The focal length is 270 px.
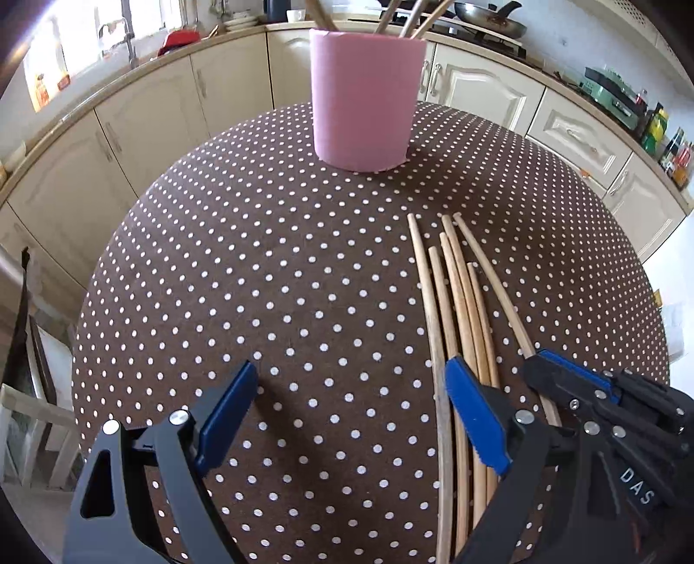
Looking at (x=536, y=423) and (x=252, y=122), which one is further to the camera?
(x=252, y=122)

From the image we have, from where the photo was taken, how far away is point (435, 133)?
235 mm

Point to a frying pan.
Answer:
[490, 17]

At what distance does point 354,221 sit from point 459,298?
0.081m

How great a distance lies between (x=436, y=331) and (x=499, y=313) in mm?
45

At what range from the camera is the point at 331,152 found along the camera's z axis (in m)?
0.185

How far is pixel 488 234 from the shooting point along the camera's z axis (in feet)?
0.557

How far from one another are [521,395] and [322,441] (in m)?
0.107

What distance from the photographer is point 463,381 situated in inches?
3.81

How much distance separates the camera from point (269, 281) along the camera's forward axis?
14.6cm

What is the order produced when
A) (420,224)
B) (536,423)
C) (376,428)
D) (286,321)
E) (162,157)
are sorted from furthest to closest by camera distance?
(162,157) > (420,224) > (286,321) > (376,428) > (536,423)

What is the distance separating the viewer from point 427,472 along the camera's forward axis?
0.100m

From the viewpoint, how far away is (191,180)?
19.4 centimetres

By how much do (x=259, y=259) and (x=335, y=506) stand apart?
0.140m

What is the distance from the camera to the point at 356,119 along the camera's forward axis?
0.498 feet

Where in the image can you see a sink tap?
(125, 39)

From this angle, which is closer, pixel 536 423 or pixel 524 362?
pixel 536 423

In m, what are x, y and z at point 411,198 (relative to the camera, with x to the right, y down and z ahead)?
(0.044, -0.068, 0.183)

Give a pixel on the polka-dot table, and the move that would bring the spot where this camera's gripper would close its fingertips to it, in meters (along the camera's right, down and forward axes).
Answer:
[260,282], offset (-0.051, -0.040, 0.016)

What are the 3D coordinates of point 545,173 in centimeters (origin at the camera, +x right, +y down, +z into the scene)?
(22.2, -13.4, 22.3)

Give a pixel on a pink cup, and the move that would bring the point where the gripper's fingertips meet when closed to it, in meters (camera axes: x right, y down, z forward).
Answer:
(364, 100), offset (0.009, -0.155, 0.007)
